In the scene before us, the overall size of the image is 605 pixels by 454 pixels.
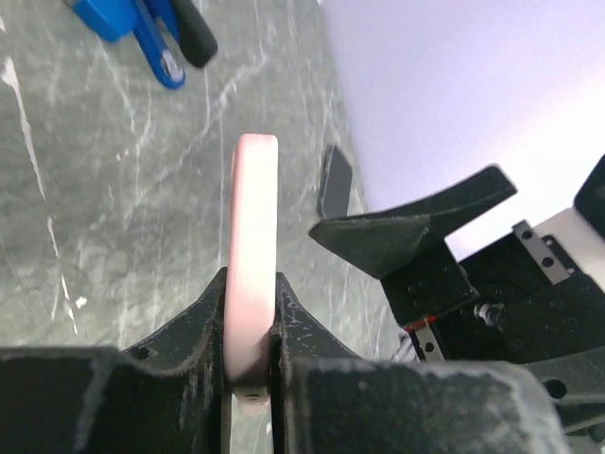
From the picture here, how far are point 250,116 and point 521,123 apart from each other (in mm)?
473

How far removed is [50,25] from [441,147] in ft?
2.13

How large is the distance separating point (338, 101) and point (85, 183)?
22.17 inches

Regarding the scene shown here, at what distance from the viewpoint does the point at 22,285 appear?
0.25 metres

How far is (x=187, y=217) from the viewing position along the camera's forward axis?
1.253 ft

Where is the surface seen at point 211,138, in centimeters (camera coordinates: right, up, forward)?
(-9.9, 9.5, 43.4)

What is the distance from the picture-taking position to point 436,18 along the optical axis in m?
0.74

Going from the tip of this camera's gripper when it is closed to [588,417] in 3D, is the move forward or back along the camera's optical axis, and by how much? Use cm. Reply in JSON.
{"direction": "forward", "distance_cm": 3.1}

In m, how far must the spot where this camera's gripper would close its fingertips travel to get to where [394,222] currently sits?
0.11

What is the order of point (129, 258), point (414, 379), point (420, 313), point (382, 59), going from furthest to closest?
point (382, 59), point (129, 258), point (420, 313), point (414, 379)

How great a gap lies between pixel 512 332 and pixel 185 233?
0.896ft

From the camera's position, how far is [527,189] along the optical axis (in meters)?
0.71

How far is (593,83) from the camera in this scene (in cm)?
65.3

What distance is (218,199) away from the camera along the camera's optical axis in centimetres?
42.5

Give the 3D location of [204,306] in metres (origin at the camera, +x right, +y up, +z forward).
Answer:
(-0.025, -0.020, 0.102)

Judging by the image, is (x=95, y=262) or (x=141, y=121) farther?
(x=141, y=121)

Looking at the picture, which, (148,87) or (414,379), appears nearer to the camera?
(414,379)

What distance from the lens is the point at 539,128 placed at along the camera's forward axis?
2.271 ft

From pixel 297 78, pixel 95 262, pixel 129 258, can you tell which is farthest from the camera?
pixel 297 78

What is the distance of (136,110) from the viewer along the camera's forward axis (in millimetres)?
353

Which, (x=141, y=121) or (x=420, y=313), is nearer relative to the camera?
(x=420, y=313)

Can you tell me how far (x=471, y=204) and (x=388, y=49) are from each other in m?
0.64

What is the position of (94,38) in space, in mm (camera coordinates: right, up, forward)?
(-175, 158, 329)

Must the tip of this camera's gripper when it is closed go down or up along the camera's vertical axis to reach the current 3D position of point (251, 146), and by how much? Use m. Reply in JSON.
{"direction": "up", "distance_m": 0.042}

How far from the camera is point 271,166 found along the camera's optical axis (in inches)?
4.65

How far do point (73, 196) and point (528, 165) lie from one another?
69.2cm

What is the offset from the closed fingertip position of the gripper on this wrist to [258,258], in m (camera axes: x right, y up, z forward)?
(0.005, 0.010, -0.043)
